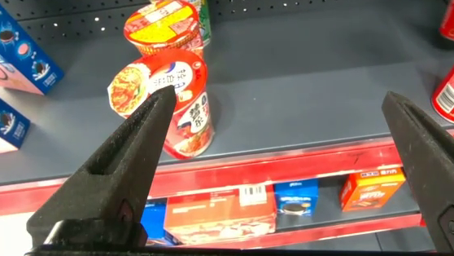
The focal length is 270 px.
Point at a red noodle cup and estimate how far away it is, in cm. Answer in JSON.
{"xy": [163, 26], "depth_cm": 32.2}
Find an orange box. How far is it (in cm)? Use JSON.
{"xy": [370, 187], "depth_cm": 57.2}
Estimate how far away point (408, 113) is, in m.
0.110
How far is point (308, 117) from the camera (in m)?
0.358
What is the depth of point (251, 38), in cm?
47.5
